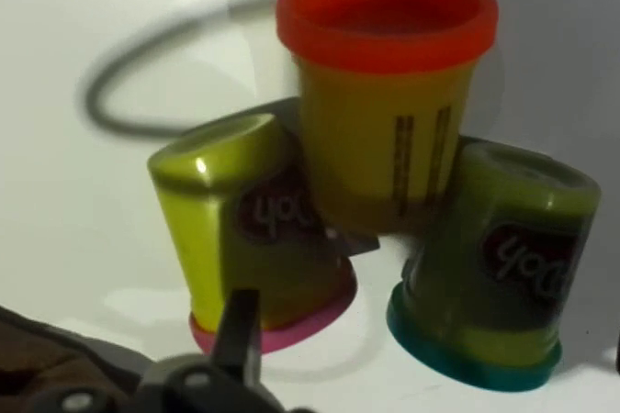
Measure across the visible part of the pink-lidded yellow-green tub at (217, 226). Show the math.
True size ≈ 3.9 cm
Edge pixels: (178, 253), (317, 215)
Size in the image = √((317 - 178)² + (253 - 215)²) = 144 px
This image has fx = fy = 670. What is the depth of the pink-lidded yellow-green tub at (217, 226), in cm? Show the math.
Distance = focal length × true size / size in the image = 670 × 3.9 / 144 = 18.1 cm
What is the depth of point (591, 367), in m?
0.239
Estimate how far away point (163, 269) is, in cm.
23.1
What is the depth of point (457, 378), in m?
0.181
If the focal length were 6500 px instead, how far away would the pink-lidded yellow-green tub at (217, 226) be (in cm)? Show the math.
Distance = focal length × true size / size in the image = 6500 × 3.9 / 144 = 176.0 cm
